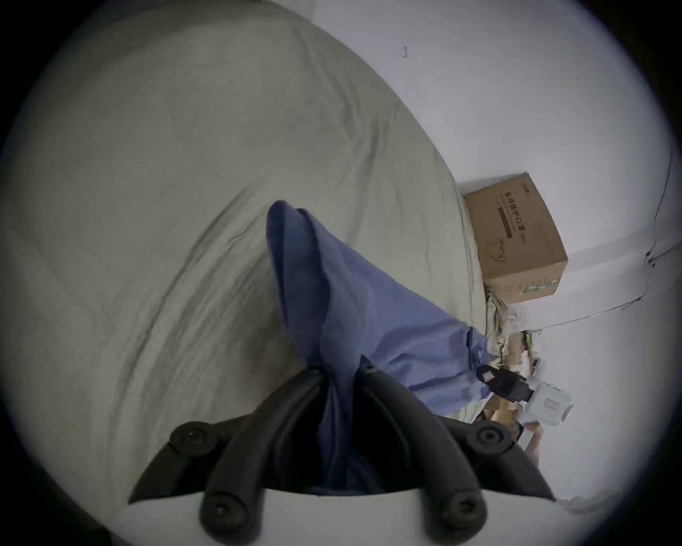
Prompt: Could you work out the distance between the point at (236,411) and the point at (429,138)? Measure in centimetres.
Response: 112.3 cm

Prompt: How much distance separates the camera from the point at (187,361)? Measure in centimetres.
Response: 7.8 cm

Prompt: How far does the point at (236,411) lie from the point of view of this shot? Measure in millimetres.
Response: 88 mm

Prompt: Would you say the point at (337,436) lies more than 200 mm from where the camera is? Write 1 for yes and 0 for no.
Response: 0

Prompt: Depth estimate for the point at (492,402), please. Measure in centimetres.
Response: 92.9 cm

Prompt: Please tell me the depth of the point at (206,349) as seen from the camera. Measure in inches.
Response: 3.4 in

